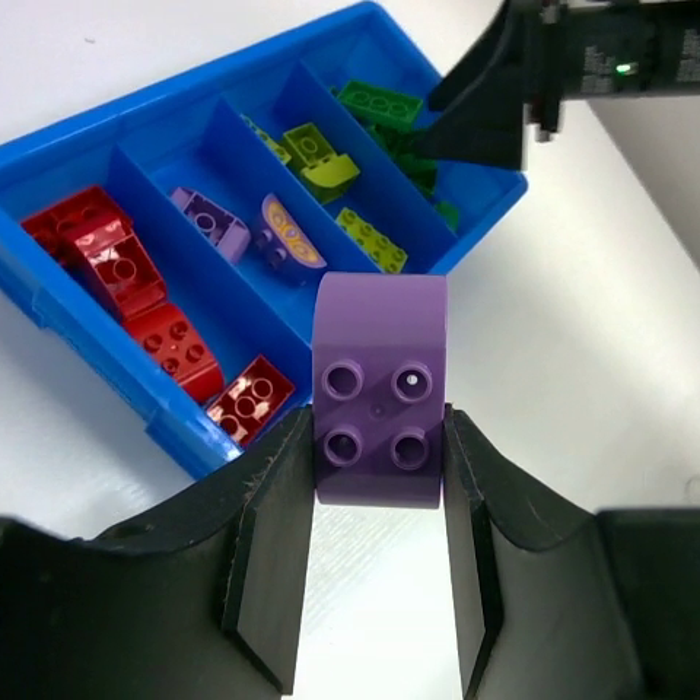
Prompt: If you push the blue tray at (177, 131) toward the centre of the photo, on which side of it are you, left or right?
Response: left

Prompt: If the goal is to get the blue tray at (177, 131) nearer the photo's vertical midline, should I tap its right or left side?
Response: left

